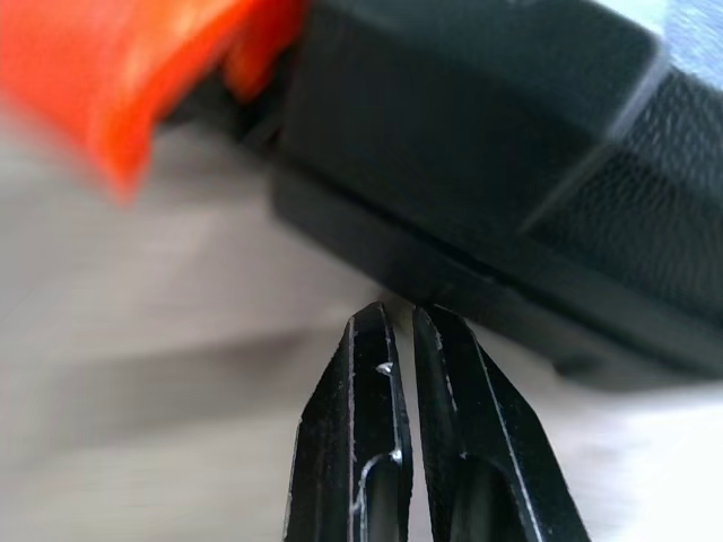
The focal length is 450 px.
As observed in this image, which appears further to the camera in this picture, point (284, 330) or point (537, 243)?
point (284, 330)

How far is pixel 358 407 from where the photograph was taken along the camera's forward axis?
0.206 ft

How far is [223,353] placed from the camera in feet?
0.295

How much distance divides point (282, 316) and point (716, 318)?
0.073 meters

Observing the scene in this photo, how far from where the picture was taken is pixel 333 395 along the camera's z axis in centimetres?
6.6

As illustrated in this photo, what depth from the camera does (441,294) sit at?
3.28 inches

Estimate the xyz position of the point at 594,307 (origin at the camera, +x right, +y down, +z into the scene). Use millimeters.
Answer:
(37, 6, 68)

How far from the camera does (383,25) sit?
0.162 feet

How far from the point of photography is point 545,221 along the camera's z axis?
5.9cm

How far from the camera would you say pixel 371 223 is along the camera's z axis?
0.240 feet

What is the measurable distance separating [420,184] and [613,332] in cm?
4.1

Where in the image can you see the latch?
[123,78]

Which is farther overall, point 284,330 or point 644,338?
point 284,330

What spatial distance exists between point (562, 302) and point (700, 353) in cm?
2.2

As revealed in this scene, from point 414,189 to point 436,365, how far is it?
0.089 feet

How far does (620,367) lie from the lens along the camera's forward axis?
7.9cm

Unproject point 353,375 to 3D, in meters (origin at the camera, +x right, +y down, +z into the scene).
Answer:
(0.000, 0.016, 0.067)
